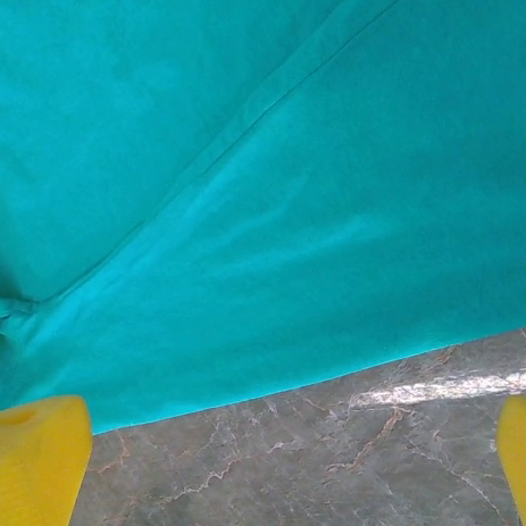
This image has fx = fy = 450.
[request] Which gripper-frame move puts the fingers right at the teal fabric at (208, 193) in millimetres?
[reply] 40 to the left, 5 up and 130 forward
